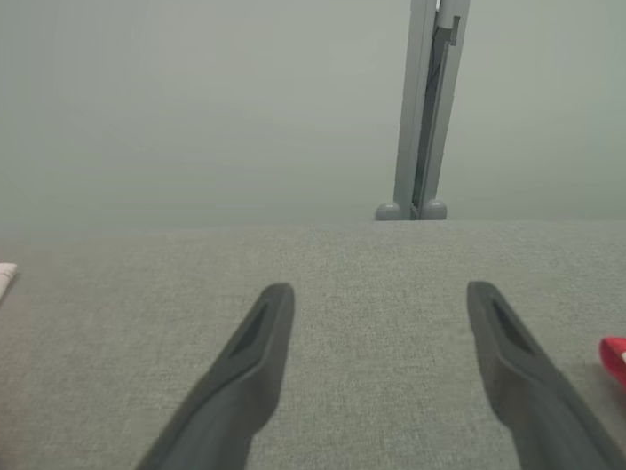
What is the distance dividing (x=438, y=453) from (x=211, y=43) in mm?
535

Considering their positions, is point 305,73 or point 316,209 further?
point 316,209

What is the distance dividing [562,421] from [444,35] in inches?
23.24

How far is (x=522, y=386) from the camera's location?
7.0 centimetres

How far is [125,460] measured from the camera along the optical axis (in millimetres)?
198

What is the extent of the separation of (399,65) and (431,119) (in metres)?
0.093

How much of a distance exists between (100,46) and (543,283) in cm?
56.7

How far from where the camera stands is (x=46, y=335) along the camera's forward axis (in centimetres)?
27.4

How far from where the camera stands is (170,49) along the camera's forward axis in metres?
0.574

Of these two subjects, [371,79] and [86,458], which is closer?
[86,458]

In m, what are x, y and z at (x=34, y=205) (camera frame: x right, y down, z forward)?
(-0.395, -0.041, 0.695)

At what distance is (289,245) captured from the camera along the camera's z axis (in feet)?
1.177

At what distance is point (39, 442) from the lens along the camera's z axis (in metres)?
0.210

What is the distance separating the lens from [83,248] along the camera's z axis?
369mm

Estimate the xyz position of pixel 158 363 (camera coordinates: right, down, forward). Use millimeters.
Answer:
(-82, 69, 246)

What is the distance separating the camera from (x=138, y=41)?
0.571 meters

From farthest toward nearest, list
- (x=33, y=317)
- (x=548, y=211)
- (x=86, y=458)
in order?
(x=548, y=211) > (x=33, y=317) > (x=86, y=458)

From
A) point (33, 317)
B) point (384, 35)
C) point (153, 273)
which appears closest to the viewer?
point (33, 317)

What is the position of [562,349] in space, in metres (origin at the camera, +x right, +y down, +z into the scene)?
(0.146, 0.067, 0.232)

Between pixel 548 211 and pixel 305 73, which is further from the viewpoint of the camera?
pixel 548 211

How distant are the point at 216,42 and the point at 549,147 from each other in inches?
19.09

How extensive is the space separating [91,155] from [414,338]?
0.561 m

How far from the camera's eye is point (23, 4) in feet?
1.823
